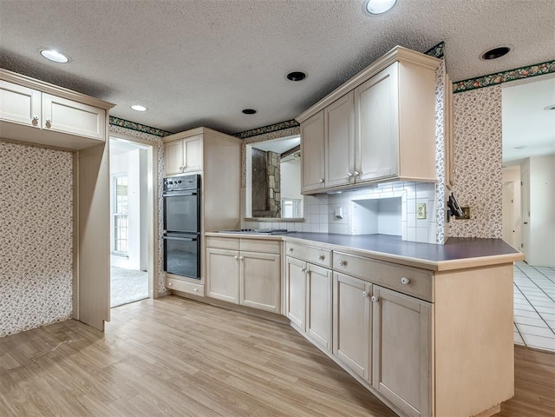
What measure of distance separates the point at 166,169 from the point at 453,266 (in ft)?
11.4

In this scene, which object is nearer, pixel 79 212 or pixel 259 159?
pixel 79 212

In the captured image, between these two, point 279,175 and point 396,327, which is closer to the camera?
point 396,327

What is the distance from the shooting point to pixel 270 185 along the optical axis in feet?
13.3

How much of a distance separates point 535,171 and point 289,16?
678cm

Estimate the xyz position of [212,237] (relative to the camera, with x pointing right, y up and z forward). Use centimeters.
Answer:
(-79, -35, 328)

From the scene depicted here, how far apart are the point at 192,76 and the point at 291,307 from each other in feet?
7.25

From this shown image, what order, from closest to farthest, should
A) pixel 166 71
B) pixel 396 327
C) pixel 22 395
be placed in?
1. pixel 396 327
2. pixel 22 395
3. pixel 166 71

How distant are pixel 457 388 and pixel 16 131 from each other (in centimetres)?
347

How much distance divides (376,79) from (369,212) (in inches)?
50.4

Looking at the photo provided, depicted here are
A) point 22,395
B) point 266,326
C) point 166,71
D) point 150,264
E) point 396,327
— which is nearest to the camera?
point 396,327

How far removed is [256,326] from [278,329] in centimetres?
24

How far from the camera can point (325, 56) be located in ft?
6.57

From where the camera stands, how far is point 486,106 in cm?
227

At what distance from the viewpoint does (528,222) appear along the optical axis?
5883mm

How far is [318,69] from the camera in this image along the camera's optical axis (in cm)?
217

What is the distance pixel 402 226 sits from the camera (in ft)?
6.93

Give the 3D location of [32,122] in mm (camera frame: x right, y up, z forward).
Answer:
(-1897, 668, 2107)

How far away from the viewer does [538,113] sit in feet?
11.2

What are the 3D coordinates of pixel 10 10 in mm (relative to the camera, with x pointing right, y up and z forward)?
(-1503, 1112, 1534)

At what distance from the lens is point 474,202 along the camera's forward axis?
2.28 m

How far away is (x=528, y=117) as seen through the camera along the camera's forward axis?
11.7 feet
